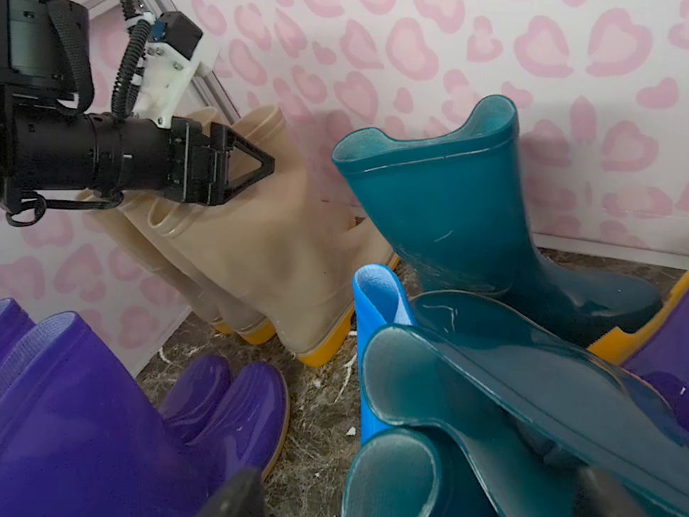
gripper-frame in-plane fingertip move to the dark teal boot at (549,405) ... 5.1 cm to the right, then 5.3 cm down
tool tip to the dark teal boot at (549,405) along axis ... 7.3 cm
